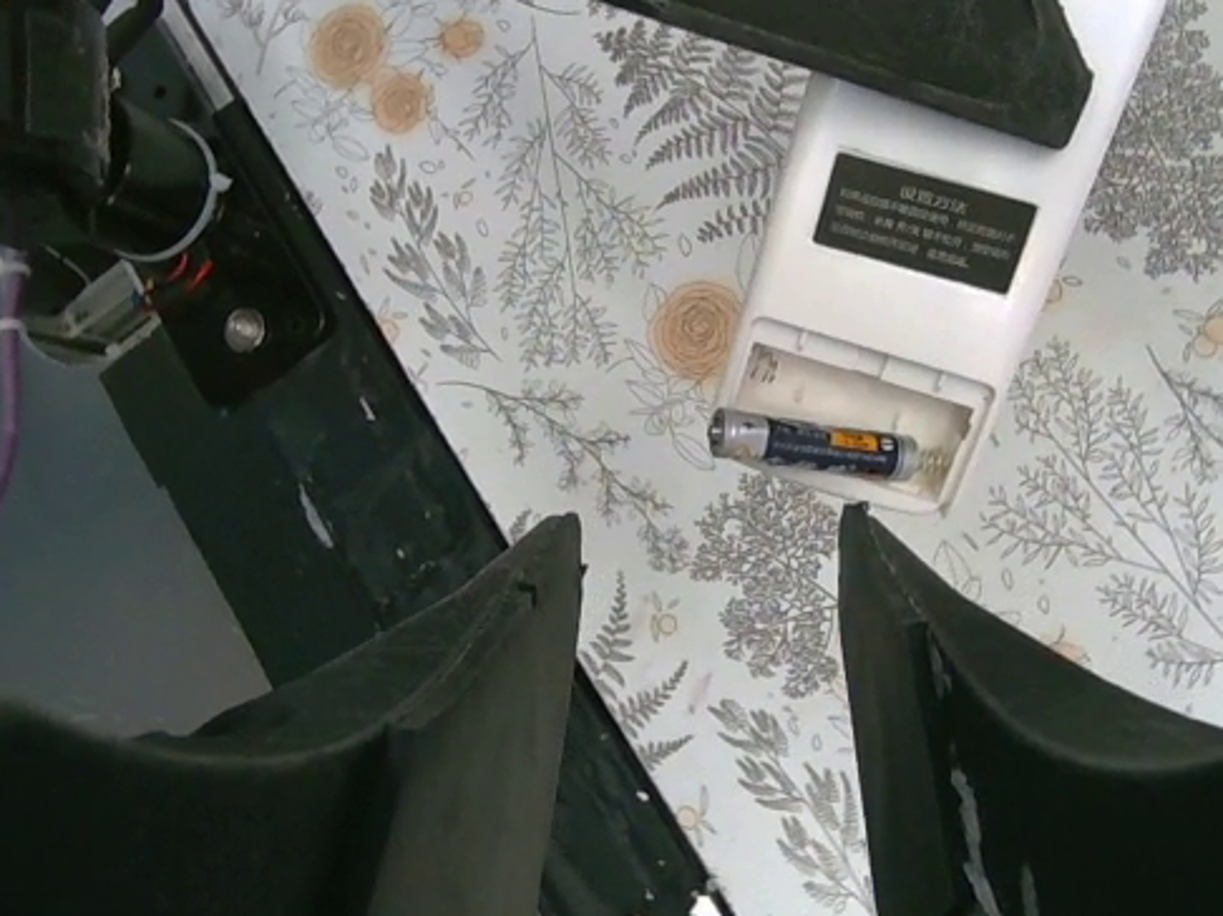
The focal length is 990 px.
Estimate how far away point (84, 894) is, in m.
0.039
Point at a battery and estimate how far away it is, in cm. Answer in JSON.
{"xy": [743, 436], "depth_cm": 18.8}
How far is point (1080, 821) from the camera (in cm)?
5.1
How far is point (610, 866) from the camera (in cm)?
38.2
